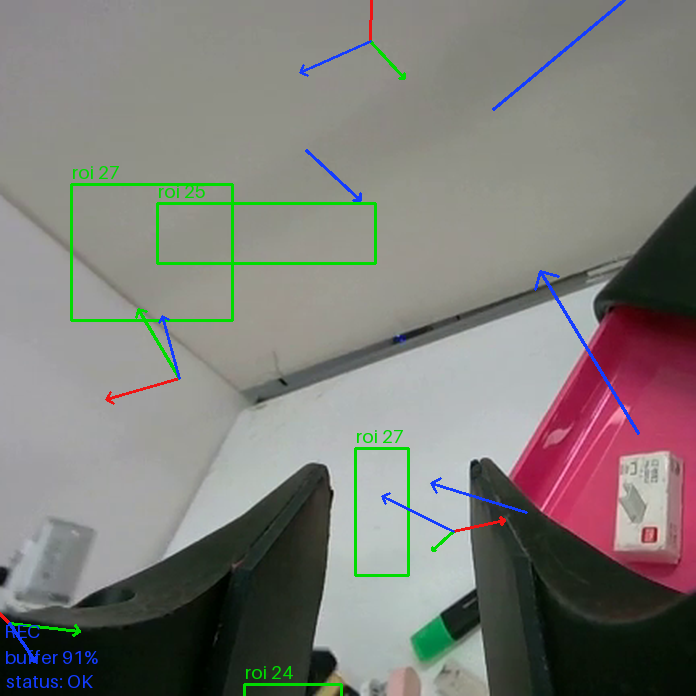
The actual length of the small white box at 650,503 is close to six centimetres.
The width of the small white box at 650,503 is three centimetres.
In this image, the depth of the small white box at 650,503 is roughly thirty-three centimetres.
